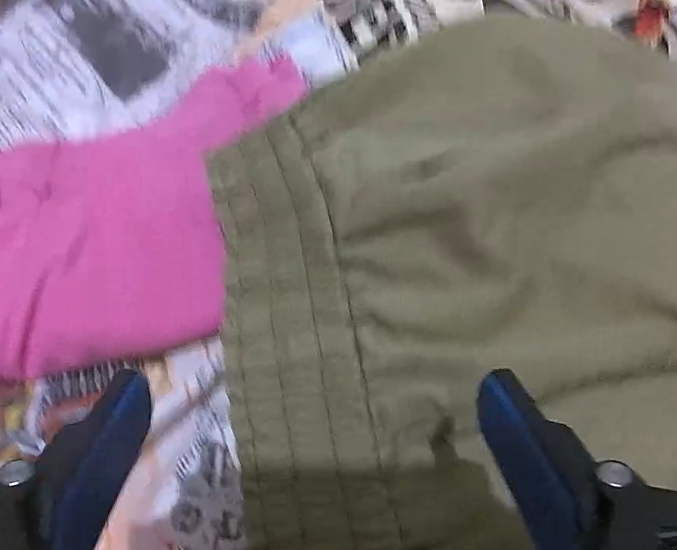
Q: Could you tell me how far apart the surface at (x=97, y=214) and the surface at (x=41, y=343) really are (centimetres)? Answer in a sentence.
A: The estimated distance from the surface at (x=41, y=343) to the surface at (x=97, y=214) is 8.4 centimeters.
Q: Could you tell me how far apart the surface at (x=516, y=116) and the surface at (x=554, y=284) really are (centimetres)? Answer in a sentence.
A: The estimated distance from the surface at (x=554, y=284) to the surface at (x=516, y=116) is 7.4 centimeters.
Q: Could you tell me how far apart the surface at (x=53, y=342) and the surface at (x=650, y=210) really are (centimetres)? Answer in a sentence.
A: The estimated distance from the surface at (x=650, y=210) to the surface at (x=53, y=342) is 29.3 centimeters.
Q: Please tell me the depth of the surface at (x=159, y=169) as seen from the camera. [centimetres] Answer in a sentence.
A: From the viewpoint of this photo, the surface at (x=159, y=169) is 27.0 centimeters away.
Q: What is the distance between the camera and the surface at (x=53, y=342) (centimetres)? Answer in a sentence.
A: The depth of the surface at (x=53, y=342) is 21.7 centimeters.
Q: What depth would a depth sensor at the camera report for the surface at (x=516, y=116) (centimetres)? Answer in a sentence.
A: The range from the camera to the surface at (x=516, y=116) is 18.8 centimeters.
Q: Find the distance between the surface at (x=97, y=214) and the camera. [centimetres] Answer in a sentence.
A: The surface at (x=97, y=214) is at a depth of 25.5 centimeters.
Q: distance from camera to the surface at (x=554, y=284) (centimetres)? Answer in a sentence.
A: Relative to the camera, the surface at (x=554, y=284) sits at a depth of 17.1 centimeters.
